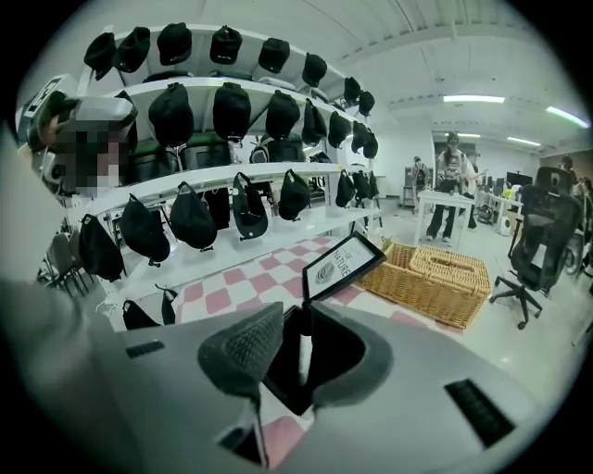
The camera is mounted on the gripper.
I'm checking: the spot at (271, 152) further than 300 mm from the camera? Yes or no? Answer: Yes.
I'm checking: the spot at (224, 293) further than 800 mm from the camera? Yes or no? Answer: No.
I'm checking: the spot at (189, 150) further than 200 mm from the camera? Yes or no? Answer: Yes.
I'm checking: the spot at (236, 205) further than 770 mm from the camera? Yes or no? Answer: No.
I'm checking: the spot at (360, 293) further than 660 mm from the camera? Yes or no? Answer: No.
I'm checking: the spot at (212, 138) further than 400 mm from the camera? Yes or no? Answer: Yes.
